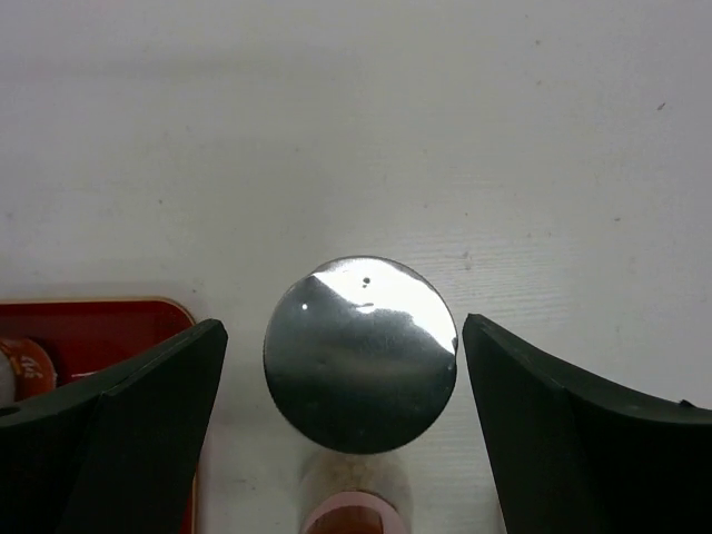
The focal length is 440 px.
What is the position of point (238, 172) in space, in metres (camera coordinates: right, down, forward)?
(-0.080, -0.065, 0.291)

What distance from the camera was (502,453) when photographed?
111 mm

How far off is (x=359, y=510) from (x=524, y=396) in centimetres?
10.9

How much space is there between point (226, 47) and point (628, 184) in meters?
0.294

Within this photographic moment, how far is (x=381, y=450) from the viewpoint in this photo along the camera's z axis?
0.123m

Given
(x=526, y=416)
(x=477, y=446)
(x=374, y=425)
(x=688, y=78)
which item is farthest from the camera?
(x=688, y=78)

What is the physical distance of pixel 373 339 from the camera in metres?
0.126

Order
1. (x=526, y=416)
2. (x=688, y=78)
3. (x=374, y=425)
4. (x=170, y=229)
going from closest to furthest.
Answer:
(x=526, y=416), (x=374, y=425), (x=170, y=229), (x=688, y=78)

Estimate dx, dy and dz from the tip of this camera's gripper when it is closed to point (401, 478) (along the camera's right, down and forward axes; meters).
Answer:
(0.031, 0.105, 0.112)

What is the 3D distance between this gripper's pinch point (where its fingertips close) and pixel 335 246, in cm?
13.9

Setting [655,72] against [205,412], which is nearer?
[205,412]

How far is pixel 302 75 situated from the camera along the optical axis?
304mm

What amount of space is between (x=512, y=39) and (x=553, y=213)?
0.130m

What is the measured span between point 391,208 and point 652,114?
19.7 centimetres

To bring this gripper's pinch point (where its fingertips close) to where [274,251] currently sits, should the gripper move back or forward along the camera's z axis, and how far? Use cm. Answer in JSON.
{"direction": "forward", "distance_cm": 13.4}

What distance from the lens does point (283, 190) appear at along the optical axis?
0.290m

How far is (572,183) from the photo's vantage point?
29.3cm

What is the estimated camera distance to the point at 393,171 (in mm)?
293

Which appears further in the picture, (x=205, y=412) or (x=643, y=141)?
(x=643, y=141)

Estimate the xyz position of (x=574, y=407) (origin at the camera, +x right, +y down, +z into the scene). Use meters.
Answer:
(0.037, 0.023, 0.074)

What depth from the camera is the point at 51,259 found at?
11.04 inches

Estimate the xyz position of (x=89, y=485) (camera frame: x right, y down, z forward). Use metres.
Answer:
(-0.047, 0.037, 0.075)

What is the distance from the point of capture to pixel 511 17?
1.028 feet

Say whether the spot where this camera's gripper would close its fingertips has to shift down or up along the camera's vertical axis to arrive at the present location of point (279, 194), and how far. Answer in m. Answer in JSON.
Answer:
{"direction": "up", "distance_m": 0.070}

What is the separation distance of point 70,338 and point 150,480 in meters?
0.220

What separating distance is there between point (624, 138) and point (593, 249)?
8.4 cm
